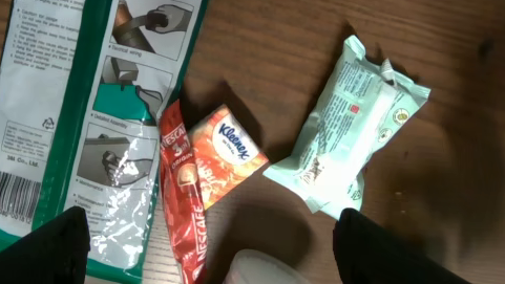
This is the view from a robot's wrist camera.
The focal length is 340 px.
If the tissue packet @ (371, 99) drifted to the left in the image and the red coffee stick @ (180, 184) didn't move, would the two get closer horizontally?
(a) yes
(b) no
a

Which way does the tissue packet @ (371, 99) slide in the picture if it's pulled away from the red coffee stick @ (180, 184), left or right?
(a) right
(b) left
a

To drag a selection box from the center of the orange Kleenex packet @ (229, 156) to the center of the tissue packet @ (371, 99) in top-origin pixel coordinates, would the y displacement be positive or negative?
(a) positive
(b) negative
b

